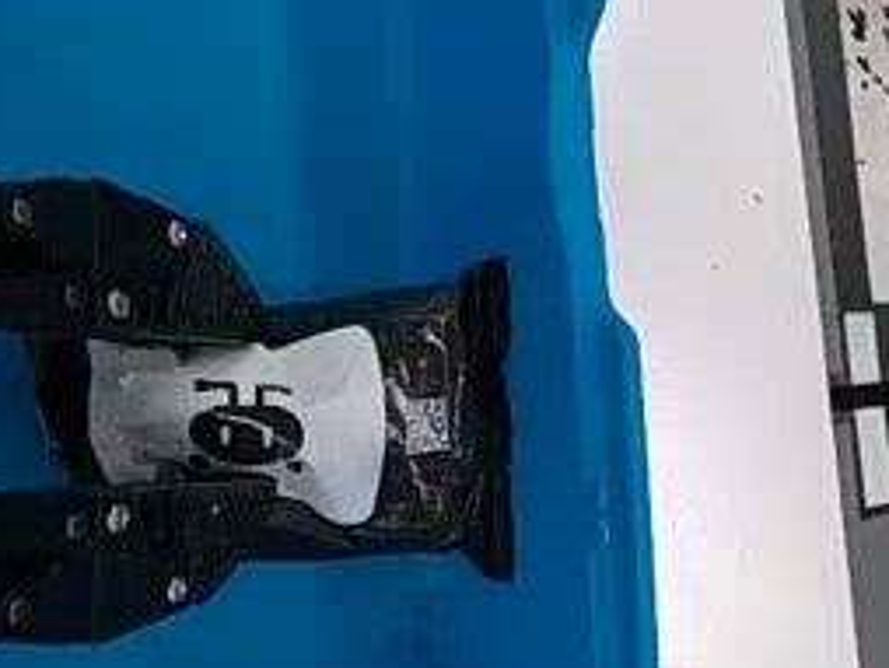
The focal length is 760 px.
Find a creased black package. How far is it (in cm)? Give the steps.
Position in the image: (351, 407)
Opposite edges: (51, 426), (510, 419)
Size in the image = sqrt((510 - 51)^2 + (426 - 419)^2) = 459 px
Actual size: about 10.4 cm
Distance = focal length * actual size / size in the image = 760 * 10.4 / 459 = 17.2 cm
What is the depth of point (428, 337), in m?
0.178
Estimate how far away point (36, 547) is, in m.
0.116
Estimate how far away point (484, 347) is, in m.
0.190
